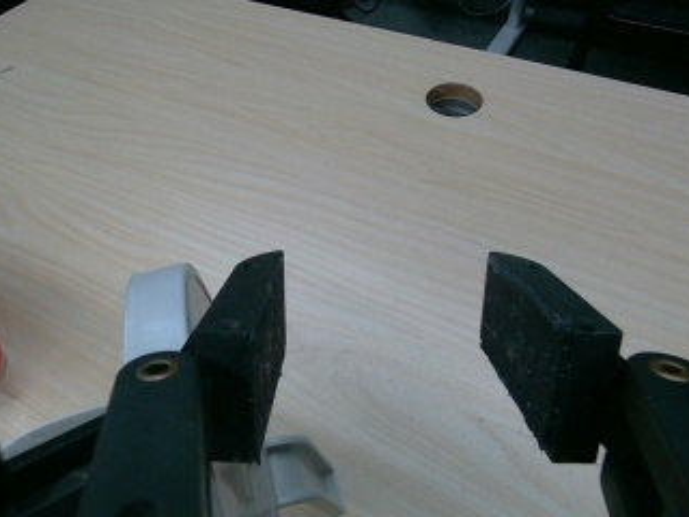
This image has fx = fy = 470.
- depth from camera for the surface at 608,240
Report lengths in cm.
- 31 centimeters
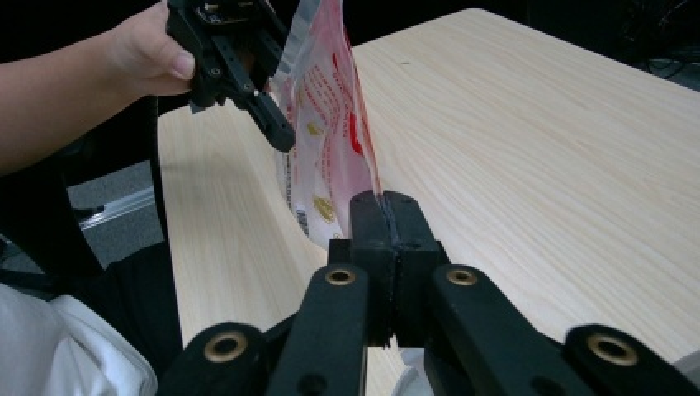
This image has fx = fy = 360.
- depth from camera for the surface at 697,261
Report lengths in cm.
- 27 centimeters
